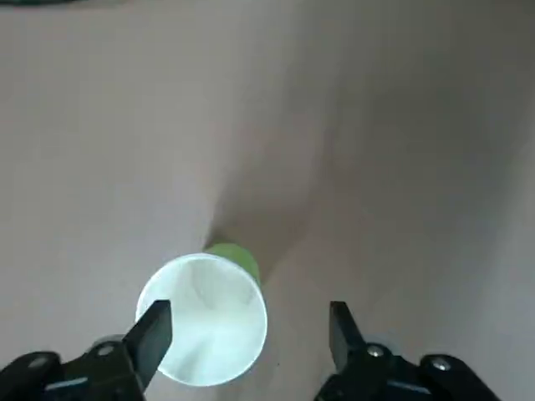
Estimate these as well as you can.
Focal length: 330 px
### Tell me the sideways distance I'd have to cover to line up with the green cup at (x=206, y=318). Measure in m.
The horizontal offset in the image from the tool tip to the green cup at (x=206, y=318) is 0.036 m to the left.

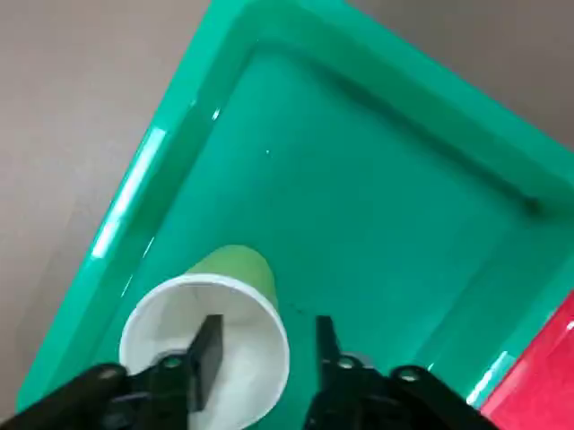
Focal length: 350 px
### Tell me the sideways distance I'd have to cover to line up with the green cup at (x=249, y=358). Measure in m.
The horizontal offset in the image from the tool tip to the green cup at (x=249, y=358) is 0.011 m to the left.

